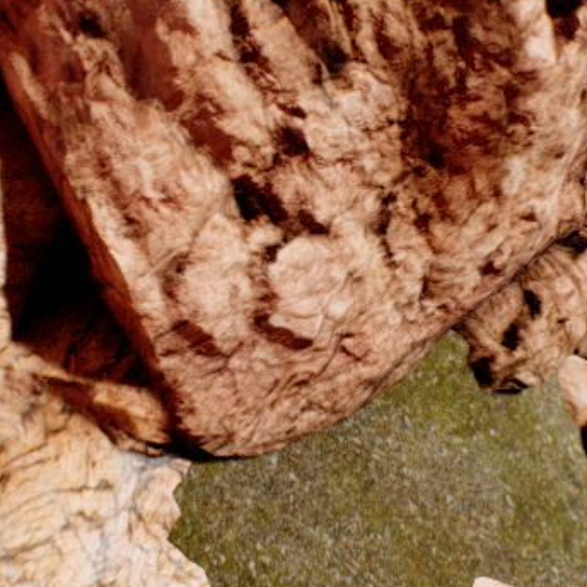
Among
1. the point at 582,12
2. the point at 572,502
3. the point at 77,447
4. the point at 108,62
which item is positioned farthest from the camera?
the point at 572,502

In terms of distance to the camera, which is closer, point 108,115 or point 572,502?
point 108,115

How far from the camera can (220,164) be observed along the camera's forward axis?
16.4ft

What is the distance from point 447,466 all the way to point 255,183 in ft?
13.5

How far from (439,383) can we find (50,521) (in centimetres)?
452

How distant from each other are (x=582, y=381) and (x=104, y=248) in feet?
20.8

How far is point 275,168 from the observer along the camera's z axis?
5.00 metres

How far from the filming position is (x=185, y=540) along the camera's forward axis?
6422 millimetres

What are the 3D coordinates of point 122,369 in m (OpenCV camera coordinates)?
(-1.82, 0.81, 6.03)

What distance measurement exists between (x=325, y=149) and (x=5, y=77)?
3.56 metres

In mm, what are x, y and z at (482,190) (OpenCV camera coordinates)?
(1846, -1010, 5177)

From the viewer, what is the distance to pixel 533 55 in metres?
4.33

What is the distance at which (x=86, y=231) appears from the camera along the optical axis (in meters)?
5.60

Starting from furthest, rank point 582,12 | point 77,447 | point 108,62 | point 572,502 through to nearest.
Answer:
point 572,502 > point 77,447 > point 108,62 > point 582,12

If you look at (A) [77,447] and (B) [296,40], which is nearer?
(B) [296,40]

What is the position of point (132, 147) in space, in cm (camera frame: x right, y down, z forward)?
(-145, -134, 504)

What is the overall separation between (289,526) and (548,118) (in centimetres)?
514

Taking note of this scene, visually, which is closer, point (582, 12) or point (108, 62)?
point (582, 12)

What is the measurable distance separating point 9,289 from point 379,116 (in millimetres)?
4364

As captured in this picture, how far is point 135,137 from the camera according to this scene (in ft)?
16.5

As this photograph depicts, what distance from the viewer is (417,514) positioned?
645cm

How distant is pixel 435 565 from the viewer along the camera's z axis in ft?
21.0

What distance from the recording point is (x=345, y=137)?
15.9ft
